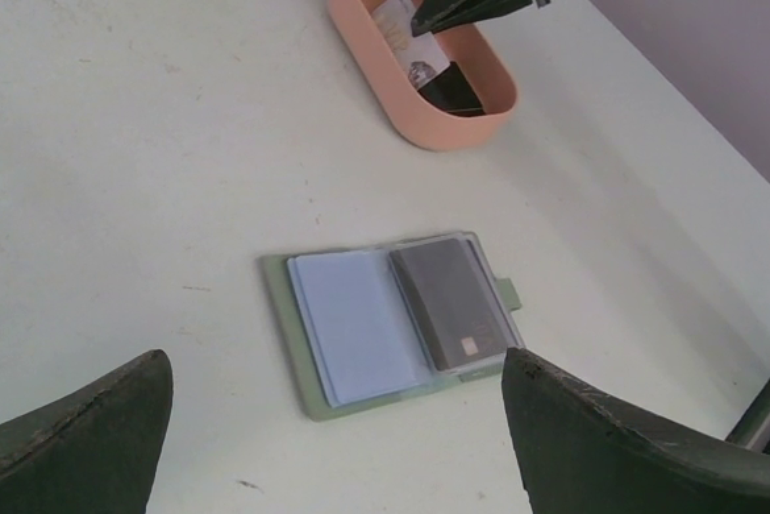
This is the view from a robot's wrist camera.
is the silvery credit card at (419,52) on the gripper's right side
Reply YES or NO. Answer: YES
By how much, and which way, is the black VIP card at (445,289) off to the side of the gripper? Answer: Estimate: 6.9 cm to the right.
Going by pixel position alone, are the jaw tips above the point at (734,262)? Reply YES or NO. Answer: NO.
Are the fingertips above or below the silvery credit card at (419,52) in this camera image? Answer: In the camera image, the fingertips are below the silvery credit card at (419,52).
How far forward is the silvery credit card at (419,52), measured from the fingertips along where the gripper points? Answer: Around 36.1 cm forward.
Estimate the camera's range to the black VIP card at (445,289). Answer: Approximately 36.8 cm.
